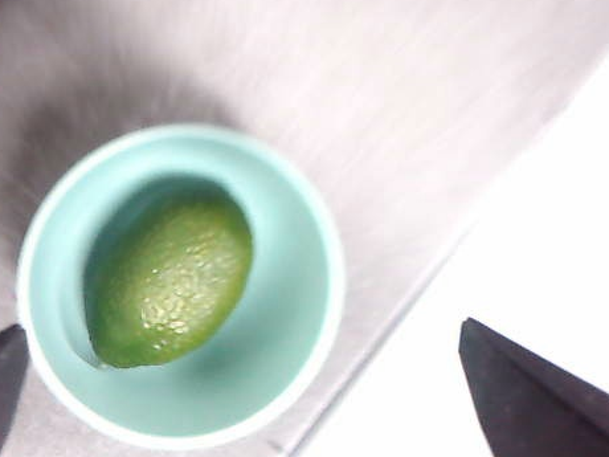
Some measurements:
Compute the distance from the fingertips to the teal bowl located at column 207, row 398. Report lengths in mm. Number only.

137

